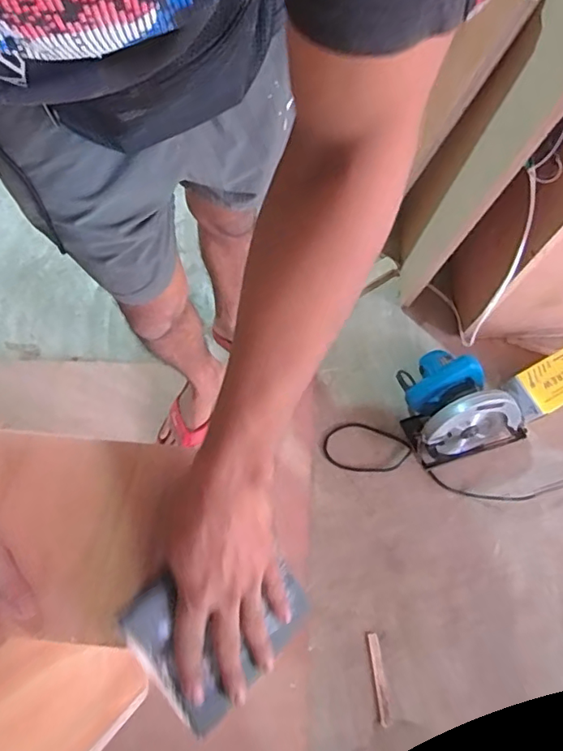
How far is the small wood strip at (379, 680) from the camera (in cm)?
102.4
